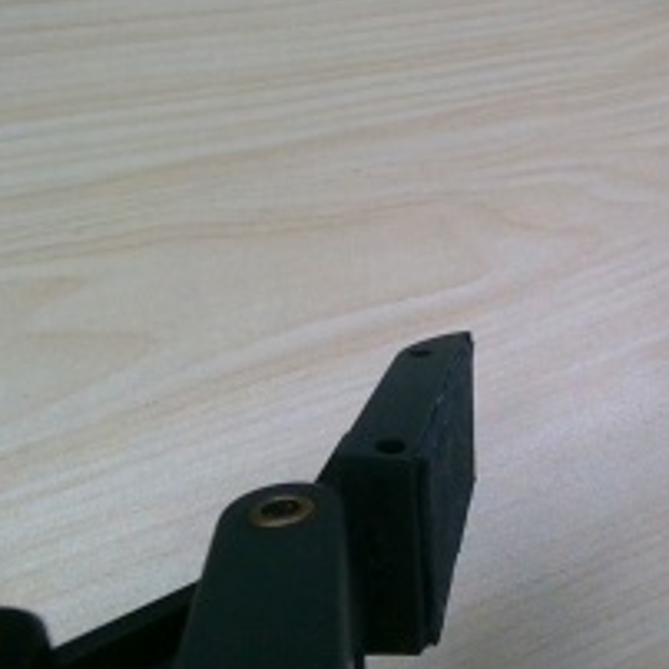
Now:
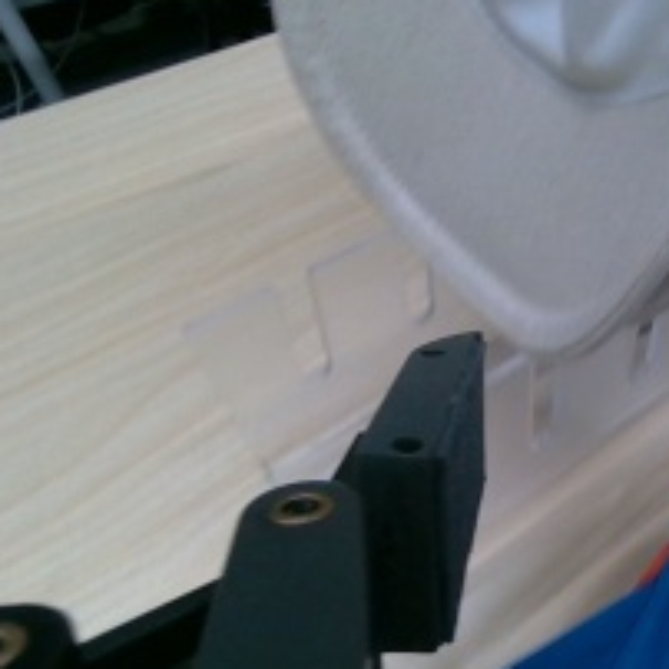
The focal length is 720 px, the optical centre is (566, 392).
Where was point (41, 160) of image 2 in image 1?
out of view
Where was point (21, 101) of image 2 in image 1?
out of view
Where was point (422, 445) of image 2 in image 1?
on the gripper
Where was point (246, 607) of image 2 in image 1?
on the gripper
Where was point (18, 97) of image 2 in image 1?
out of view
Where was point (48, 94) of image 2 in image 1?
out of view
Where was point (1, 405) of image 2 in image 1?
out of view
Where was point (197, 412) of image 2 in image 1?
out of view
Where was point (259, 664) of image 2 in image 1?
on the gripper
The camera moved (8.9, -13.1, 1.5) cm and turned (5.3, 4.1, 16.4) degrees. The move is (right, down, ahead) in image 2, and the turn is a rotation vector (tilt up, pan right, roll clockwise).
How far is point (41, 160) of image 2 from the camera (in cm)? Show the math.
Same point in image 1: out of view, so can't triangulate
Estimated depth ≈ 34.5 cm
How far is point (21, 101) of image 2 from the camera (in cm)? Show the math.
Same point in image 1: out of view, so can't triangulate
Estimated depth ≈ 168.1 cm
